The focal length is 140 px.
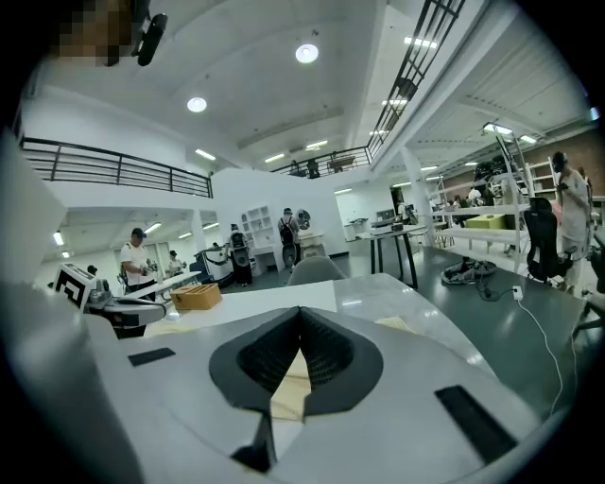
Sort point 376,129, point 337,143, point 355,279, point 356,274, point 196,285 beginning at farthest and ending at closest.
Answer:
point 337,143
point 376,129
point 356,274
point 196,285
point 355,279

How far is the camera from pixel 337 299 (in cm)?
46.5

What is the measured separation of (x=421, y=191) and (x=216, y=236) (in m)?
7.784

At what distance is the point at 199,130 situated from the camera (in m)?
3.880

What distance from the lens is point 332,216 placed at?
3854mm

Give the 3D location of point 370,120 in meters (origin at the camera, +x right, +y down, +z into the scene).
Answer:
(3.161, -5.518, 5.157)

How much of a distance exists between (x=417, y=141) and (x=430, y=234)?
6.850 feet

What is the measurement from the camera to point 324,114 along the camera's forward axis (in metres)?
5.117

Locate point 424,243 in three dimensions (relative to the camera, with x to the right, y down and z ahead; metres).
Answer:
(2.782, 0.116, 2.651)

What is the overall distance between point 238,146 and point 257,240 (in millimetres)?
5502

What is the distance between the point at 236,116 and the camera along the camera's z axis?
4.269 meters

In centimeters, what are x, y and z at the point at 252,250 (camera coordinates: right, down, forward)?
(-136.4, 34.8, 378.3)

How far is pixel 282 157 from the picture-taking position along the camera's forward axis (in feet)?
25.583

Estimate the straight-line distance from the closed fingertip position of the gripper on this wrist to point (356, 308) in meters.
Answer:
0.360

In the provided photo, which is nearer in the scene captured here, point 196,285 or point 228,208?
point 196,285

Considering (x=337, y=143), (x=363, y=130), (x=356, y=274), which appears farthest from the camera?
(x=337, y=143)

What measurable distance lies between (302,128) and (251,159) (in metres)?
3.523

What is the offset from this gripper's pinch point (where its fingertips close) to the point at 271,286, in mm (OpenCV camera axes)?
(-616, 933, 2662)

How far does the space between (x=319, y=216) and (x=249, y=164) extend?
6066 mm

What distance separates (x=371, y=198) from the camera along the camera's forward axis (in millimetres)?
5754

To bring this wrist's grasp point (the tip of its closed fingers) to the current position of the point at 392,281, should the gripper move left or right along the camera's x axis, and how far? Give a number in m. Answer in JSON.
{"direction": "right", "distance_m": 0.345}

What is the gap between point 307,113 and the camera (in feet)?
16.359

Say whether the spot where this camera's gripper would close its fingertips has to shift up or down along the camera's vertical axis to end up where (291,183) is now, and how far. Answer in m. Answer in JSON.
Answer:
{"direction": "up", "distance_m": 1.619}

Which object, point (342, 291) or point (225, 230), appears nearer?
point (342, 291)

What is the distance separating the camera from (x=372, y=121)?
5206 mm

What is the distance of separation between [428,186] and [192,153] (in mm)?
8540

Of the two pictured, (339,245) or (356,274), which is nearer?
(356,274)
